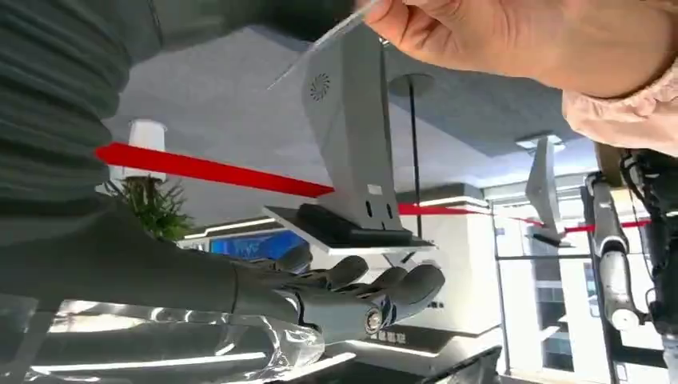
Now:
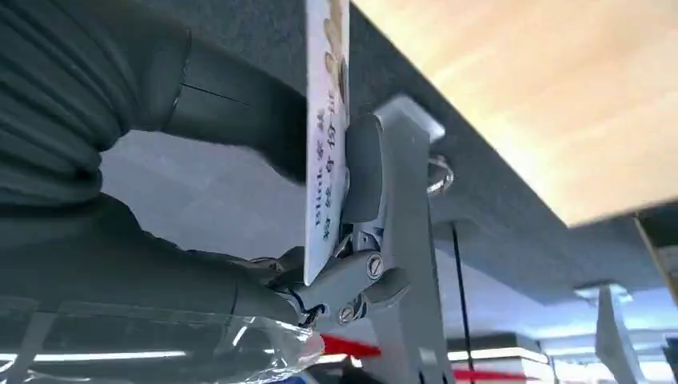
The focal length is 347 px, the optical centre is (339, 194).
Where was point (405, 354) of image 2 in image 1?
[354, 189]
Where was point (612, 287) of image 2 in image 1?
[549, 137]
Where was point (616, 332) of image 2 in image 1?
[544, 175]
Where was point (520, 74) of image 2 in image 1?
out of view
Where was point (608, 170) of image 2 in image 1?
out of view
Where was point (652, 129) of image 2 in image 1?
out of view
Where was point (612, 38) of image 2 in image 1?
out of view
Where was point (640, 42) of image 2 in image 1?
out of view
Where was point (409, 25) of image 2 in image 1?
out of view
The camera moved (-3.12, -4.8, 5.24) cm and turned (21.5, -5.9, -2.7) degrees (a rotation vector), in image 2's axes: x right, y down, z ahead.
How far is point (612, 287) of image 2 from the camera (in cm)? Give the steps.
In image 1: (549, 137)
Lens distortion: small
Without the rotation = (549, 137) rotated by (-21.5, 5.9, 2.7) degrees = (605, 281)
Disparity in x = 605 - 612 = -7 px, too small to triangulate
Depth ≈ 284.9 cm
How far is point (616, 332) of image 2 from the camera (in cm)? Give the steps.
In image 1: (544, 175)
Lens distortion: small
Without the rotation = (544, 175) rotated by (-21.5, 5.9, 2.7) degrees = (608, 325)
Disparity in x = 608 - 616 = -8 px, too small to triangulate
Depth ≈ 268.7 cm
